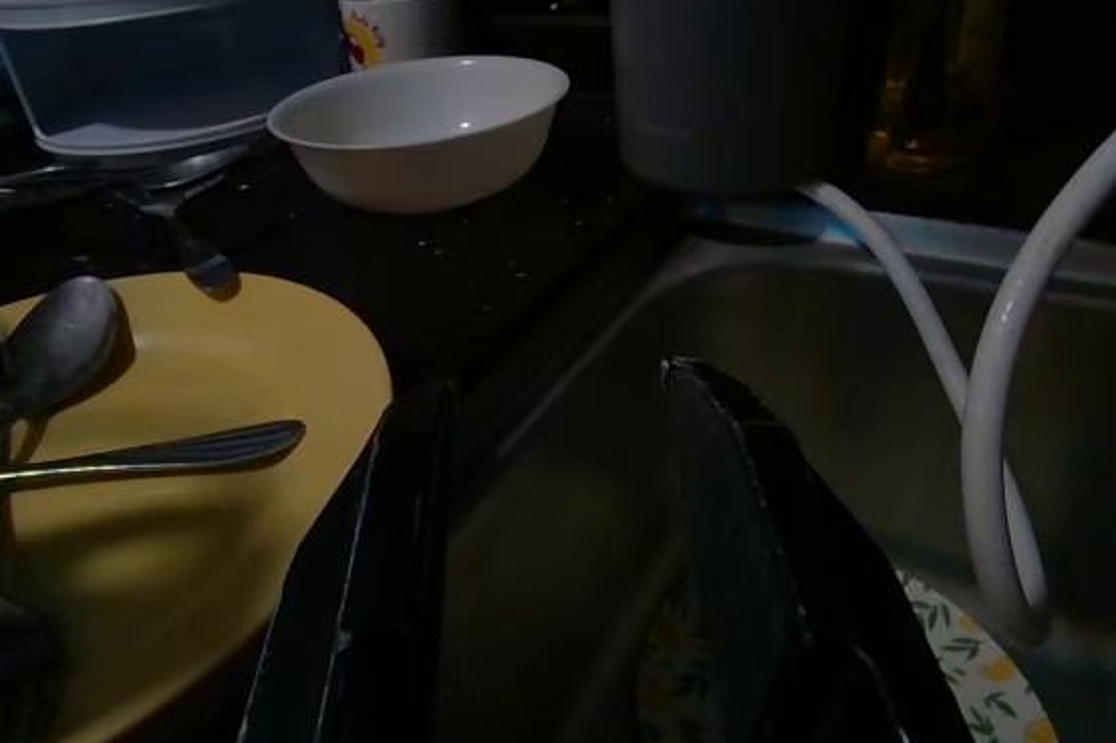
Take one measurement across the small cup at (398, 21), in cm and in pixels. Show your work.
Actual size ≈ 7.5 cm
Edge pixels: (345, 31), (457, 12)
Size in pixels = √((457 - 345)² + (31 - 12)²) = 114 px
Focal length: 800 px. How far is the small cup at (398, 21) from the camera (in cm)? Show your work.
Distance = focal length × actual size / size in pixels = 800 × 7.5 / 114 = 52.6 cm
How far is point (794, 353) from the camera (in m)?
0.391
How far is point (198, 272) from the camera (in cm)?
31.0
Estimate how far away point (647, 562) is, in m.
0.408
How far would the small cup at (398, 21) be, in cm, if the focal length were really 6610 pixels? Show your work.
Distance = focal length × actual size / size in pixels = 6610 × 7.5 / 114 = 434.9 cm
